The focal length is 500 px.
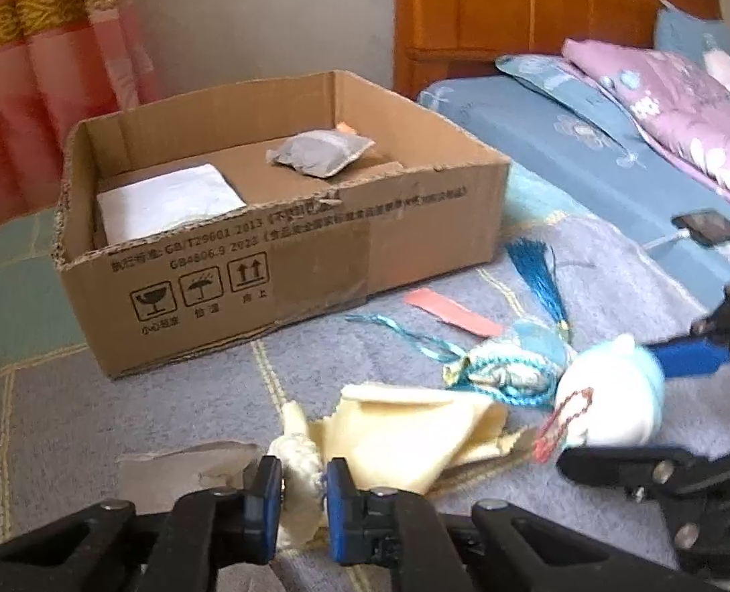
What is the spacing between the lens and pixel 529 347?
0.797 feet

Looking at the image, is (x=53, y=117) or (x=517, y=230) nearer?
(x=517, y=230)

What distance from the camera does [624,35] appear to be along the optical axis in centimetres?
127.3

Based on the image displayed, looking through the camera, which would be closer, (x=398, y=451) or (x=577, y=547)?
(x=577, y=547)

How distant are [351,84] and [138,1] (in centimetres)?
73.9

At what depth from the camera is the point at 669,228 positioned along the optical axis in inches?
25.19

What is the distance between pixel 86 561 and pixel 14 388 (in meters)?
0.229

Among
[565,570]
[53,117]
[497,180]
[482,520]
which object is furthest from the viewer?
[53,117]

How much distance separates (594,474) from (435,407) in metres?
0.069

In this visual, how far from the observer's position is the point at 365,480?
18.5 centimetres

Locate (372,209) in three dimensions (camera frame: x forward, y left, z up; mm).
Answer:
(254, -4, 45)

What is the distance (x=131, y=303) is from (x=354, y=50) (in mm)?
1135

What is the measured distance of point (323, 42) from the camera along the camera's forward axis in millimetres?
1108

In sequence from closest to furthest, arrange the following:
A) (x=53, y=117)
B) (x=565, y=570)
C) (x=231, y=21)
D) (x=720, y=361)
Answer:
(x=565, y=570) → (x=720, y=361) → (x=53, y=117) → (x=231, y=21)

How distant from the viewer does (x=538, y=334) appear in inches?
9.95

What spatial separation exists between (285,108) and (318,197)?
0.258 metres

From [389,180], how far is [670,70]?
3.699 ft

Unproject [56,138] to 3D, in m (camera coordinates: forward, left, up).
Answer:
(0.566, 0.412, 0.231)

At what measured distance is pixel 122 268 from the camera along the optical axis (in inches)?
7.99

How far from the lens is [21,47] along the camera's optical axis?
1.567 feet

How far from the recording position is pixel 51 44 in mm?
498

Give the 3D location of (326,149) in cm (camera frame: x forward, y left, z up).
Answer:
(37.3, 2.8, 11.3)

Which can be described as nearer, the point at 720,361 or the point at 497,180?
the point at 720,361
